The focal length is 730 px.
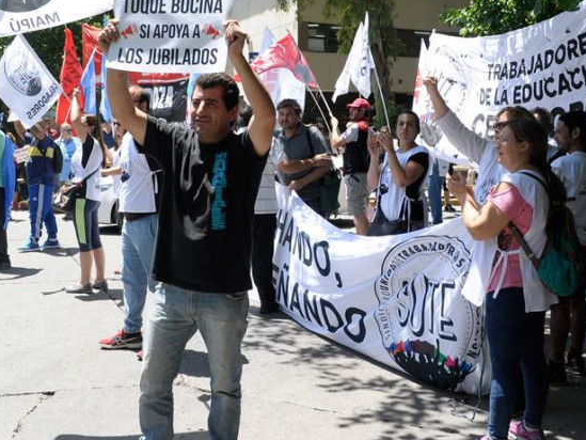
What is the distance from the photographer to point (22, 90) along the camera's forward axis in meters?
7.97

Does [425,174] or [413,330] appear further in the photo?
[425,174]

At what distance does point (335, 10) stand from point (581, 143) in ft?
69.3

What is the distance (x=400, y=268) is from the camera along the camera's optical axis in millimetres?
5050

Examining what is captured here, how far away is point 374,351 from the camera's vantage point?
5419 millimetres

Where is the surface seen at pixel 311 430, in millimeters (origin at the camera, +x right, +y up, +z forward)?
(108, -1236, 4303)

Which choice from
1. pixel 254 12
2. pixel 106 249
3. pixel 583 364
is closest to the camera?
pixel 583 364

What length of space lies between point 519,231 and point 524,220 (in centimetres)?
7

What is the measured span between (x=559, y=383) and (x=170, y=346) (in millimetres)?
2887

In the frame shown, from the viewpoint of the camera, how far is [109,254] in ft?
34.6

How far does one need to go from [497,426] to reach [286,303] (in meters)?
3.16

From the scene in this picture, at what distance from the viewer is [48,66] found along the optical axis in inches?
1102

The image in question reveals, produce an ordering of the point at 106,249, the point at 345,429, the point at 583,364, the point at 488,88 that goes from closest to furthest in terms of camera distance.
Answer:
the point at 345,429 < the point at 583,364 < the point at 488,88 < the point at 106,249

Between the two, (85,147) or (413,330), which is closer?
(413,330)

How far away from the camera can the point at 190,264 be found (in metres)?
3.34

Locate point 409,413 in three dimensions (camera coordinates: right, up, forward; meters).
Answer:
(0.73, -1.21, 4.55)

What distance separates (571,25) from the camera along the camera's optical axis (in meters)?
5.63

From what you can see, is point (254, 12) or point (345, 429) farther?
point (254, 12)

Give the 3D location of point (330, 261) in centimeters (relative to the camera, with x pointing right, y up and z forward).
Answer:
(30, -33, 579)

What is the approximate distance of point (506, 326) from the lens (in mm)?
3734

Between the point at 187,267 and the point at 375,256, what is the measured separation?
7.27 ft

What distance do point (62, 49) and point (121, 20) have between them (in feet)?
83.4

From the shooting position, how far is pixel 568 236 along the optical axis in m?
3.75
